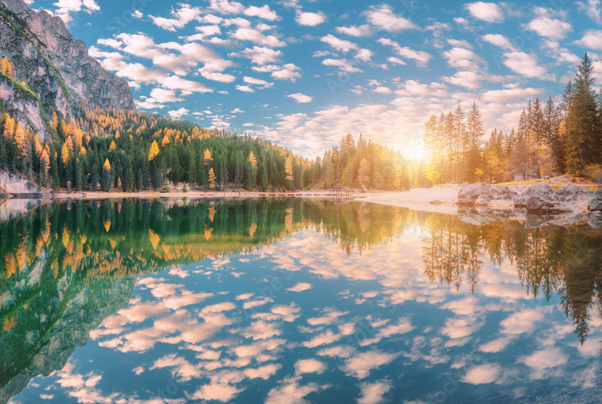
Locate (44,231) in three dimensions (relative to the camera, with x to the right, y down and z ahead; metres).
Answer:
(-23.72, 2.62, 34.83)

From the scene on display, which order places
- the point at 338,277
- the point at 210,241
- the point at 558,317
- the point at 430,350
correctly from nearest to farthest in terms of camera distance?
1. the point at 430,350
2. the point at 558,317
3. the point at 338,277
4. the point at 210,241

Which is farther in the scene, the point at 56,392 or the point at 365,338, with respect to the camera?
the point at 365,338

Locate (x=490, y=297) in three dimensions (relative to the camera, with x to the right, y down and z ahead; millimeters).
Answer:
(7312, 3662, 13786)

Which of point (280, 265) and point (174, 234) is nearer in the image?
point (280, 265)

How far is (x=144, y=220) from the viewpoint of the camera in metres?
46.9

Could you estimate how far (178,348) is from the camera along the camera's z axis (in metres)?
10.6

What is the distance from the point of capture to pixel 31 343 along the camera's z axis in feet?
39.0

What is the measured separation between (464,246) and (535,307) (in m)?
10.9

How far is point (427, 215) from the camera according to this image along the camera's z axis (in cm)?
4470

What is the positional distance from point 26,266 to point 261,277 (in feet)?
45.7

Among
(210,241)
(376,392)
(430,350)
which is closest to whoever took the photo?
(376,392)

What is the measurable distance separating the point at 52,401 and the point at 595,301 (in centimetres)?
1647

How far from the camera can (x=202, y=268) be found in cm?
1997

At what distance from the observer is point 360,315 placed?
494 inches

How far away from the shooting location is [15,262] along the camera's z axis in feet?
72.3

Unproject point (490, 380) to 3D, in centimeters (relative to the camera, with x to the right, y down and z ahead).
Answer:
(438, 408, 836)

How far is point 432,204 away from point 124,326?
56.8 meters

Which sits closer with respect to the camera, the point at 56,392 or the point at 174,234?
the point at 56,392

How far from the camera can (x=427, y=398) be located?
767 centimetres

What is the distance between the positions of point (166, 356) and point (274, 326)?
3311 millimetres

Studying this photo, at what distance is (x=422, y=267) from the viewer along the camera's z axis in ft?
60.9

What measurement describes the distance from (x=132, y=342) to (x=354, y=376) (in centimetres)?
678
